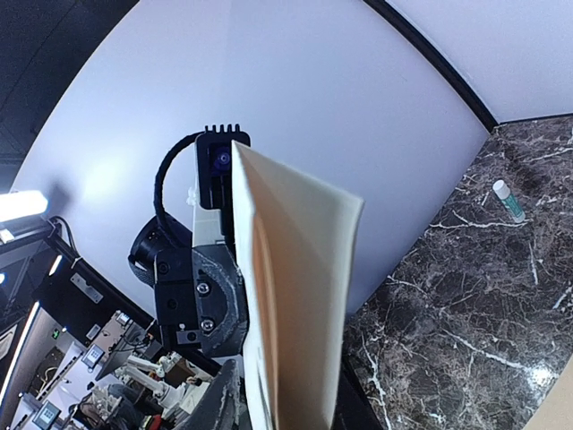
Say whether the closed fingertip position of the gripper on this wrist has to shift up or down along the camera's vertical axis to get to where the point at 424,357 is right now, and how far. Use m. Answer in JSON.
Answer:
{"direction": "down", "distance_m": 0.181}

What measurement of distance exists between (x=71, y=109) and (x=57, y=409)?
3278 mm

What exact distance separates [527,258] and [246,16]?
76.9 cm

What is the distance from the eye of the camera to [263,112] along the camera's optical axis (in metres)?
0.668

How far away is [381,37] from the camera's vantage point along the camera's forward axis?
0.671m

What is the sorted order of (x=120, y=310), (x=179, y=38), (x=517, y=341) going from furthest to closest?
1. (x=120, y=310)
2. (x=179, y=38)
3. (x=517, y=341)

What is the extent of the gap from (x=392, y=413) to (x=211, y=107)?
27.62 inches

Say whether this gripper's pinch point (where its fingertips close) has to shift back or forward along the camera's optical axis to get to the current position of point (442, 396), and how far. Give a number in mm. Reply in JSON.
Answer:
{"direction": "back", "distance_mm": 31}

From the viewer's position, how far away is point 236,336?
169 mm

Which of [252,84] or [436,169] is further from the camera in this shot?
[436,169]

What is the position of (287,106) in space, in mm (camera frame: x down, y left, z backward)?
(-249, -22, -671)

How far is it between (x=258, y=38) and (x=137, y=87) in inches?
12.16

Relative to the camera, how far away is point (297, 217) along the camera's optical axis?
82mm

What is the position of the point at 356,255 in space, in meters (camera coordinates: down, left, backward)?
(0.097, -0.189, -0.720)

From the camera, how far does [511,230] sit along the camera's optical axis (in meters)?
0.434

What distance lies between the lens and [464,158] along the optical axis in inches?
28.34

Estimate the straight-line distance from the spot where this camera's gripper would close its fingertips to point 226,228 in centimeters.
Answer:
12.3

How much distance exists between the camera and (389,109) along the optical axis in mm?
692

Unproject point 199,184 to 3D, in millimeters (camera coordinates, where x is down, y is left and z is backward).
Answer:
(-20, 51, -195)

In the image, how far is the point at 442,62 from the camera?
667 millimetres

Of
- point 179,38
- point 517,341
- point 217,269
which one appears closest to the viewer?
point 217,269

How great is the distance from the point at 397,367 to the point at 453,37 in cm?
74.0

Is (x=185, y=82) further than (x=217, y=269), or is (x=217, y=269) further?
(x=185, y=82)

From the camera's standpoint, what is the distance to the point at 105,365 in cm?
85.1

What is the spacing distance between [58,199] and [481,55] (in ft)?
3.605

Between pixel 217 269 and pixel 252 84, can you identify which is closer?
pixel 217 269

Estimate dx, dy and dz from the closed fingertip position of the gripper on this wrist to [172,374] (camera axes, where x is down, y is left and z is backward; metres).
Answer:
(0.627, 0.455, -1.052)
